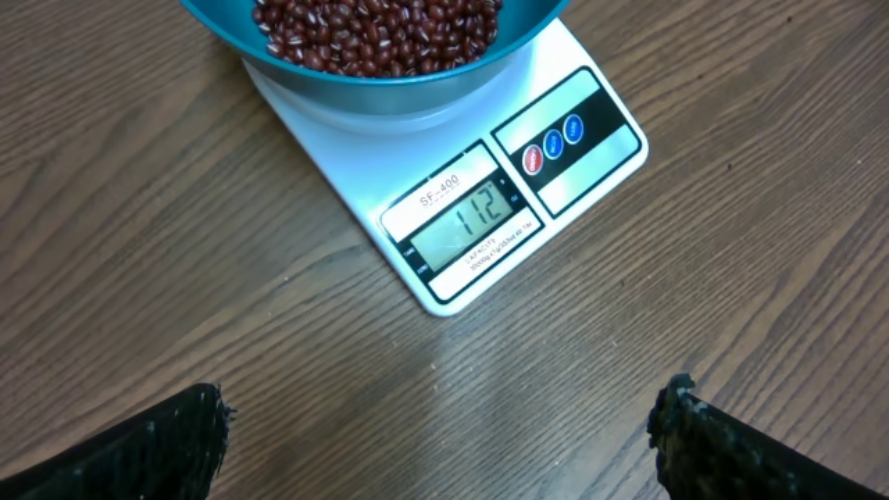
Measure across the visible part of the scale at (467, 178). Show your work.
Physical size ≈ 15.1 cm
Edge pixels: (342, 197), (565, 28)
Size in the image = √((565 - 342)² + (197 - 28)²) = 280 px
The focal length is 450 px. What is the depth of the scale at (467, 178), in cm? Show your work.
Distance = focal length × physical size / size in the image = 450 × 15.1 / 280 = 24.3 cm
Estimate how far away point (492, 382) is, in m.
0.23
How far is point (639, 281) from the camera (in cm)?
24.9
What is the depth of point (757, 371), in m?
0.25
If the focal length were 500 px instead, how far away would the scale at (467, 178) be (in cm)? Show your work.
Distance = focal length × physical size / size in the image = 500 × 15.1 / 280 = 27.0 cm
